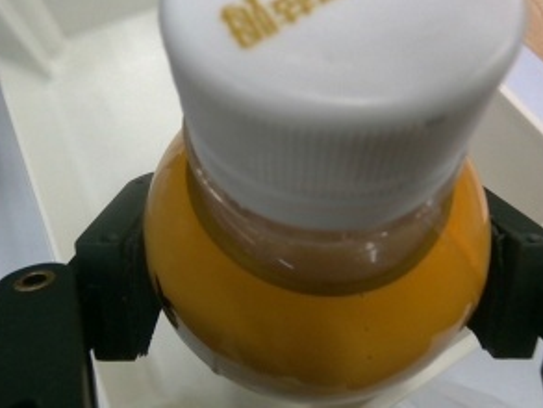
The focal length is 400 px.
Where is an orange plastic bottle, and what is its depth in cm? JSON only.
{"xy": [317, 229], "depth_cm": 5.7}
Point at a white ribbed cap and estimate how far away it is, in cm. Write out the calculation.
Position in the image: (341, 60)
Edges: (180, 96), (490, 96)
Size in the image = 490 - 180 = 310 px
True size ≈ 3.5 cm
Depth = focal length · true size / size in the image = 400 · 3.5 / 310 = 4.5 cm
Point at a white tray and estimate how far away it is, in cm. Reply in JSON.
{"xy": [69, 26], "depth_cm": 27.6}
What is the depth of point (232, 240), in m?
0.064
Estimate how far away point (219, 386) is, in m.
0.189
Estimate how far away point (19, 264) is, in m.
0.217
